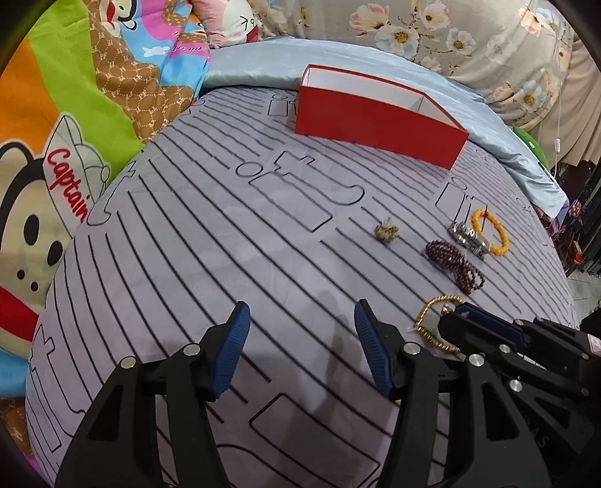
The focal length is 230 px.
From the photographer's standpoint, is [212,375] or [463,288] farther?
[463,288]

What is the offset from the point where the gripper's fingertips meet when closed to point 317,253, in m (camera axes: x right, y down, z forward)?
(0.012, -0.028, 0.033)

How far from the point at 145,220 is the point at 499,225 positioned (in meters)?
0.38

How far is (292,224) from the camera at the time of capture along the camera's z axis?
176 mm

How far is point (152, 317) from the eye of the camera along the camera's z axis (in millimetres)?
119

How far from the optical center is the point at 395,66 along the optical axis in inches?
27.41

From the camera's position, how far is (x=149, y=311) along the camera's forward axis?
0.399ft

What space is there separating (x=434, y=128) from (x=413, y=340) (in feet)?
0.80

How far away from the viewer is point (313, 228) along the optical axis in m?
0.18

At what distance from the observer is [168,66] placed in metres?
0.31

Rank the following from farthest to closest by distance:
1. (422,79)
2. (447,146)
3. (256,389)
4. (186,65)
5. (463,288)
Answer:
(422,79)
(186,65)
(447,146)
(463,288)
(256,389)

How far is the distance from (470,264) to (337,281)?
12.5 cm

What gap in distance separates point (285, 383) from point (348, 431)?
4.7 centimetres

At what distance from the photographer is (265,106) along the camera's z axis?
0.31 m

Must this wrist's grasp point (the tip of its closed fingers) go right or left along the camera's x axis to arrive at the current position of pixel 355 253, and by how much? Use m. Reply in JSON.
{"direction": "right", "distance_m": 0.041}

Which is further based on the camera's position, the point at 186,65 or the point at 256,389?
the point at 186,65

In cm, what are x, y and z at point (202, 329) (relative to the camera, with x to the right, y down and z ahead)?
(-5.9, 5.1, 12.2)

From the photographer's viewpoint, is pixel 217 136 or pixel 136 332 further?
pixel 217 136

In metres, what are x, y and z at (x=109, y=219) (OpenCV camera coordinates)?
(-0.174, -0.022, 0.156)

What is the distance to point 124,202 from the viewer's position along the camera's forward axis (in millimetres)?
169

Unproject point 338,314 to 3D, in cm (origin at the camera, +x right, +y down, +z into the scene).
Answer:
(2.4, 4.4, 13.9)

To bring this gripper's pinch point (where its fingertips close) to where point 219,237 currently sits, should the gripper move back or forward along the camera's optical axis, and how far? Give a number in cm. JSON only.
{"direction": "forward", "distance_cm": 3.0}

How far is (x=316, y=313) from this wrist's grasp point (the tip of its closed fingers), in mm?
15

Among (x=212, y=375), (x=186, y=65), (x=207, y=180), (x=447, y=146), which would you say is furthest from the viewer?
(x=186, y=65)

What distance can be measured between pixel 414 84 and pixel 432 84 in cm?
28.1

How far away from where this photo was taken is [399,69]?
26.67 inches

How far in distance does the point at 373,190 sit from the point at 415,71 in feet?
3.18
